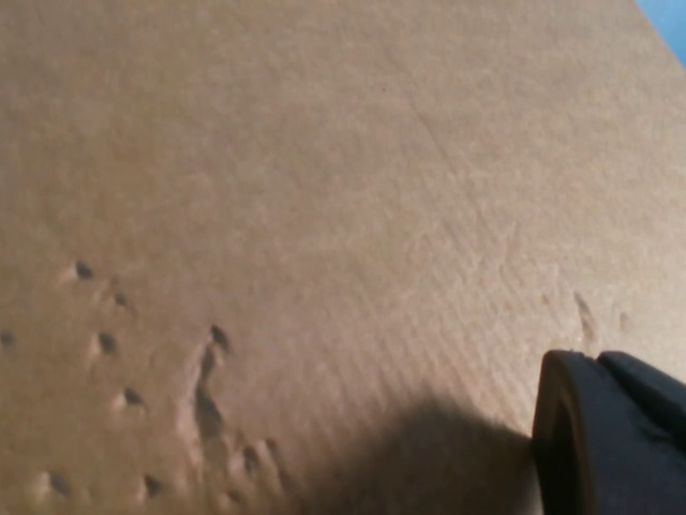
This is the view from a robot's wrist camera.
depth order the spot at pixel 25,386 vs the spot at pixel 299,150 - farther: the spot at pixel 299,150
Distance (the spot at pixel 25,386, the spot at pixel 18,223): 2 cm
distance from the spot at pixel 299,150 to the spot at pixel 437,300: 4 cm
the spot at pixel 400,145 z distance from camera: 13 cm
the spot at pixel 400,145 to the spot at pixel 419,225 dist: 2 cm
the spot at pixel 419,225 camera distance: 13 cm
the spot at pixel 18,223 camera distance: 9 cm
